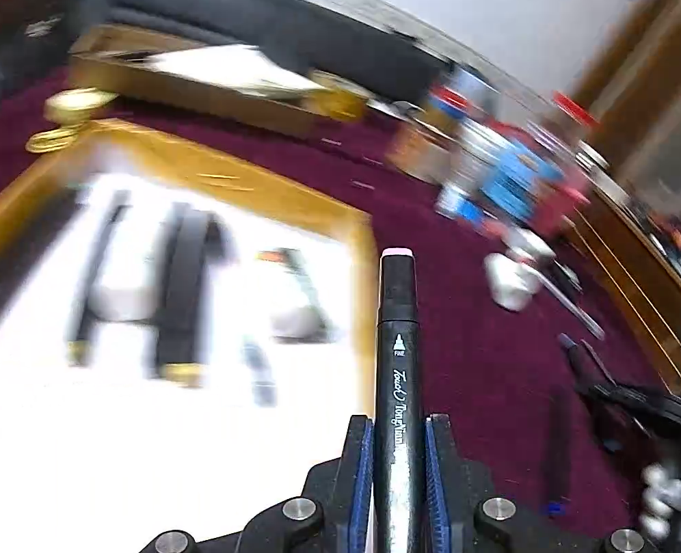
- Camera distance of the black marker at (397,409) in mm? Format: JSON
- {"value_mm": 116}
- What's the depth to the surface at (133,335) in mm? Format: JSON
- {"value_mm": 204}
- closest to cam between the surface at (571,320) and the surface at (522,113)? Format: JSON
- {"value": "surface at (571,320)"}
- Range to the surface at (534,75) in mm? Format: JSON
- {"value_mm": 1674}
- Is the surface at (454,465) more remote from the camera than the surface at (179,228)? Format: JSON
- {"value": false}
